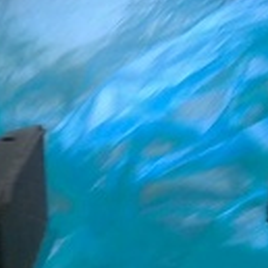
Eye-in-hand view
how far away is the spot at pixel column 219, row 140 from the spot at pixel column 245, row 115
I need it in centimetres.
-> 1.5 centimetres
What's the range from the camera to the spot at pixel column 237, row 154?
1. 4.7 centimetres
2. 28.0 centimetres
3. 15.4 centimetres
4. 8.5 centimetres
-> 3
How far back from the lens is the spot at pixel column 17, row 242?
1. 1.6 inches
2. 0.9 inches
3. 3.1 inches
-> 3
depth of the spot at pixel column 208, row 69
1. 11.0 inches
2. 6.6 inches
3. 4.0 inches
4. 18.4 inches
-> 2
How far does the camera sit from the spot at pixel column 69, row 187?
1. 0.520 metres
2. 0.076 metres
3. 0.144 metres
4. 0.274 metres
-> 3
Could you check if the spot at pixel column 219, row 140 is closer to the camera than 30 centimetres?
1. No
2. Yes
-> 2
